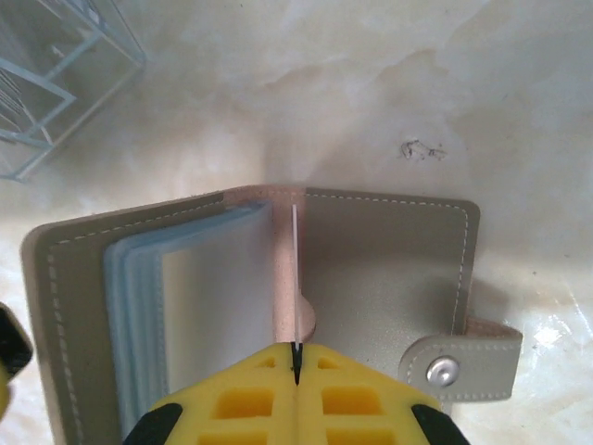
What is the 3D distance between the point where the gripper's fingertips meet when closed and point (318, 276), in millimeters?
41

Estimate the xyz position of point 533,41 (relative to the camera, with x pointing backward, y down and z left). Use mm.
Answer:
(-105, -54, -69)

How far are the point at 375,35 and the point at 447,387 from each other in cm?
10.8

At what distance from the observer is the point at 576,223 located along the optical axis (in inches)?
4.39

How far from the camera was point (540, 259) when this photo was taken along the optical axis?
11.7cm

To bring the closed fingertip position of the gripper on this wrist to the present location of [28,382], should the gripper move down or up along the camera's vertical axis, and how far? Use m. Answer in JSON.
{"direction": "down", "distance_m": 0.056}

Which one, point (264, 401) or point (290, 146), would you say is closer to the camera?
point (264, 401)

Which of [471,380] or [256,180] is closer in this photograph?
[471,380]

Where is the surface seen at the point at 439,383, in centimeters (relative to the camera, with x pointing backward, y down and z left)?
(-9.9, 4.3, -3.9)

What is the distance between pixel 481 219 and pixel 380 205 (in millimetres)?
33

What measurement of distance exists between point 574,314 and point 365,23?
11.6 centimetres

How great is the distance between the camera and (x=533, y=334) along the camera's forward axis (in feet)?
0.402

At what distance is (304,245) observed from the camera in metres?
0.130

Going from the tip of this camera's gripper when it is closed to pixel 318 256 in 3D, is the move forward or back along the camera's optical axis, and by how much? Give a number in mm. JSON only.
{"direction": "forward", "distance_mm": 36}

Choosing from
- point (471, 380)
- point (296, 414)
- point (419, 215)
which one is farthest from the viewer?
point (419, 215)

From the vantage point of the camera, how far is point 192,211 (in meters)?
0.103

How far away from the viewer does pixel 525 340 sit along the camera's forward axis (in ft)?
0.406

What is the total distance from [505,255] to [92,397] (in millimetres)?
123

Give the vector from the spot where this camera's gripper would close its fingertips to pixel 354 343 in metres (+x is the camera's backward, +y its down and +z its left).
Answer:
(-0.038, 0.007, -0.020)

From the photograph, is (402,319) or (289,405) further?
(402,319)

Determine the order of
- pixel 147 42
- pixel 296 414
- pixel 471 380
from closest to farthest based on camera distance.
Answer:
pixel 296 414, pixel 471 380, pixel 147 42

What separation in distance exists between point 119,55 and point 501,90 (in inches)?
5.57

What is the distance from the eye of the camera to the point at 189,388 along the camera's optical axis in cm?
6.9

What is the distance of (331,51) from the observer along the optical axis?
0.400 feet

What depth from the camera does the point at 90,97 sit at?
155mm

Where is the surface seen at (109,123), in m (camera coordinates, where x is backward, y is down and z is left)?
(-0.155, -0.044, 0.080)

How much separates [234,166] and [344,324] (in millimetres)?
72
